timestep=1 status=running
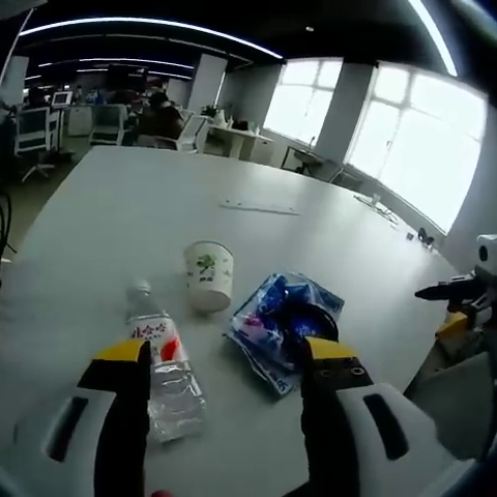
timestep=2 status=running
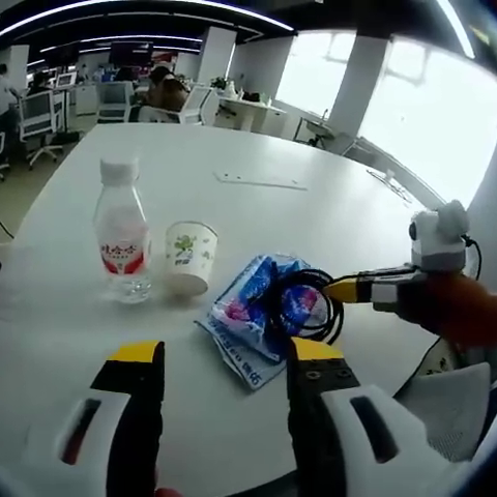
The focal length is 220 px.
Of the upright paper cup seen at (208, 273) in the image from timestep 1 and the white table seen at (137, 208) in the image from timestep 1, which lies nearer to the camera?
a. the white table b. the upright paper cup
b
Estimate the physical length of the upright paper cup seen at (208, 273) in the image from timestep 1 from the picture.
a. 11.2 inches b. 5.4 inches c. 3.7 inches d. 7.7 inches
c
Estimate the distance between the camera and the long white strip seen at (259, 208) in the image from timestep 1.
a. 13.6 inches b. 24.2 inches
b
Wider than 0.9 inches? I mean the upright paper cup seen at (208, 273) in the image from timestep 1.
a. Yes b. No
a
